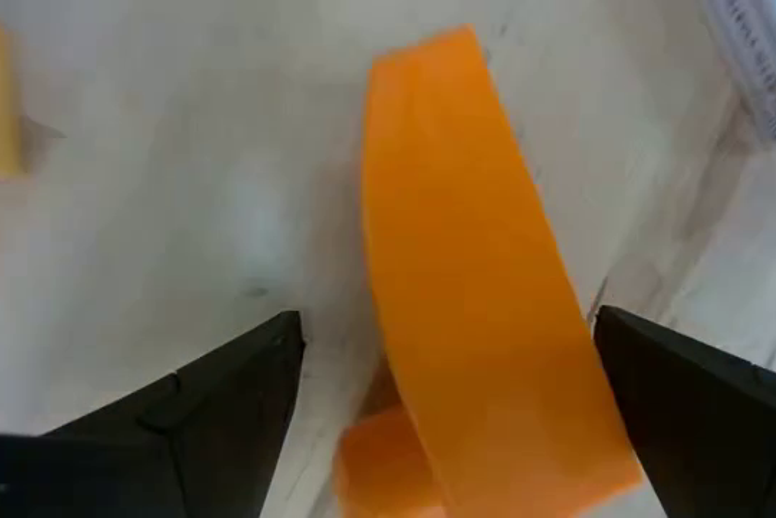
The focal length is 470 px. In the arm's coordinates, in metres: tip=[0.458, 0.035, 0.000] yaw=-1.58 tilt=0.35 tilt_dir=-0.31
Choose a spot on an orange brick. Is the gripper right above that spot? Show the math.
Orange brick: pixel (483, 311)
Going straight down, the gripper lands at: (460, 336)
Gap right in the picture ~ -0.001 m
Gap up in the picture ~ 0.009 m
Picture right, in the arm's axes = (cos(yaw), sin(yaw)) = (cos(-1.58), sin(-1.58)) = (-0.009, -1.000)
Picture up, in the arm's axes = (-sin(yaw), cos(yaw)) = (1.000, -0.009)
Move = gap right * picture right + gap up * picture up = -0.001 * (-0.009, -1.000) + 0.009 * (1.000, -0.009) = (0.009, 0.001) m
Target = tip + move = (0.458, 0.035) + (0.009, 0.001) = (0.467, 0.036) m
Length of the move = sqrt(0.009**2 + 0.001**2) = 0.009 m
Lined up (within 0.02 m)? 0.009 < 0.02, so yes
